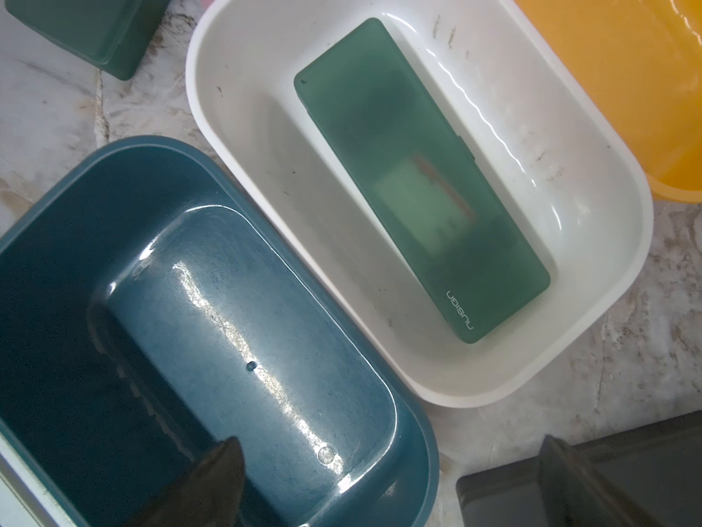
Panning which way, left or right, would be a mistake if you want the dark blue storage box at 24,290 centred in the shot? Return JSON.

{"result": "right"}

In a right-to-left scan of the image, is the dark blue storage box at 24,290 met before or after the midpoint? Return JSON.

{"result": "after"}

